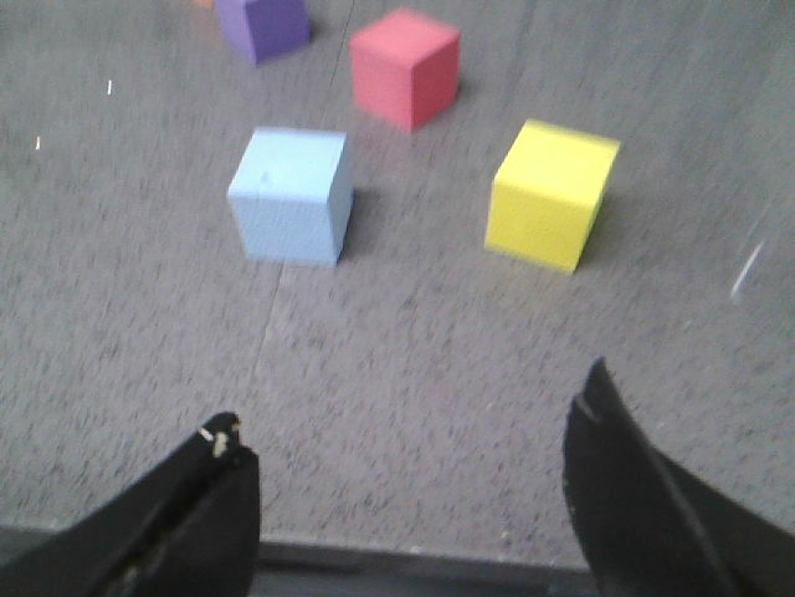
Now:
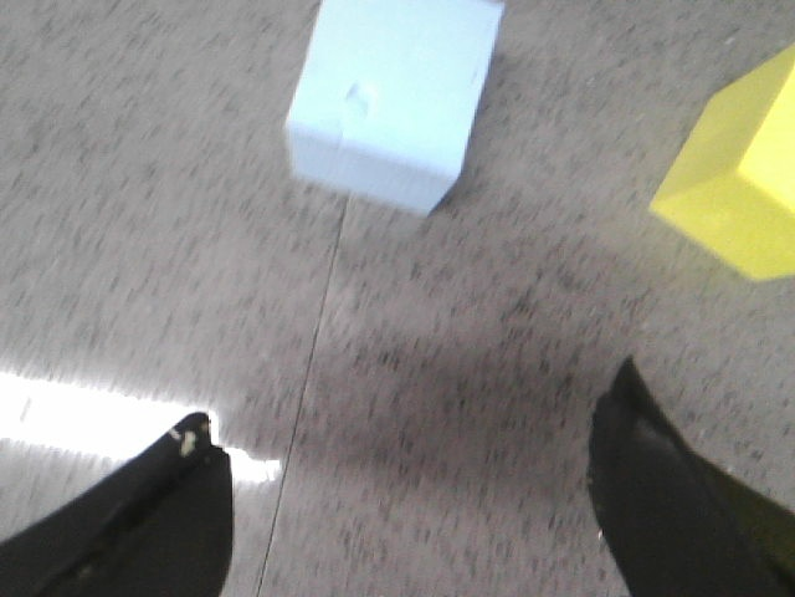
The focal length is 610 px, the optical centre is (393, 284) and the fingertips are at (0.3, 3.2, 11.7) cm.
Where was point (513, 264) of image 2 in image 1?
[399, 281]
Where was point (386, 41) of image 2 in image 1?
[283, 155]
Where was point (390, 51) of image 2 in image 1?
[285, 159]
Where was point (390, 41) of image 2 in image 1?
[285, 155]
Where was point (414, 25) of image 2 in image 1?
[298, 148]
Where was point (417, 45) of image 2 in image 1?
[300, 155]
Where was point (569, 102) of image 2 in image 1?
[422, 204]
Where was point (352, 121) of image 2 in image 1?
[265, 189]
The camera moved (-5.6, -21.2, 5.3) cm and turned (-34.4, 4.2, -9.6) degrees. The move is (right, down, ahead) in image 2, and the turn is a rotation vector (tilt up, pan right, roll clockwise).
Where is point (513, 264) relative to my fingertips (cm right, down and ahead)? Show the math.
Same point in image 1: (399, 281)
Lens distortion: small
Corrected for the turn = (399, 281) rotated by (34.4, -4.2, 9.6) degrees = (386, -140)
Shift in y = -140 - 264 = -404 px
Pixels from centre = -140 - 284 = -424 px
Depth = (focal length * move down - pixels from centre * move ahead) / shift = (610 * (-21.2) - (-424) * 5.3) / (-404) = (-12932 - (-2247.2)) / (-404) = -10684.8 / (-404) = 26.4 cm
Right of the camera = (x - centre x) * depth / focal length = (513 - 393) * 26.4 / 610 = 5.2 cm
Down from the camera = (y - centre y) * depth / focal length = (264 - 284) * 26.4 / 610 = -0.9 cm
Offset = (right, down, depth) - fingertips = (5.2, -0.9, 26.4) - (0.3, 3.2, 11.7) = (4.9, -4.1, 14.7) cm
Between the fingers? no
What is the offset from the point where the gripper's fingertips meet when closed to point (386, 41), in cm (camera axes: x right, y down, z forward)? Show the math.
Same point in image 1: (283, 155)
Lens distortion: small
Corrected for the turn = (283, 155) rotated by (34.4, -4.2, 9.6) degrees = (251, -397)
Shift in y = -397 - 41 = -438 px
Pixels from centre = -397 - 284 = -681 px
Depth = (focal length * move down - pixels from centre * move ahead) / shift = (610 * (-21.2) - (-681) * 5.3) / (-438) = (-12932 - (-3609.3)) / (-438) = -9322.7 / (-438) = 21.3 cm
Right of the camera ≈ -0.2 cm
Down from the camera ≈ -8.3 cm
Offset = (right, down, depth) - fingertips = (-0.2, -8.3, 21.3) - (0.3, 3.2, 11.7) = (-0.5, -11.5, 9.6) cm
Between the fingers? no
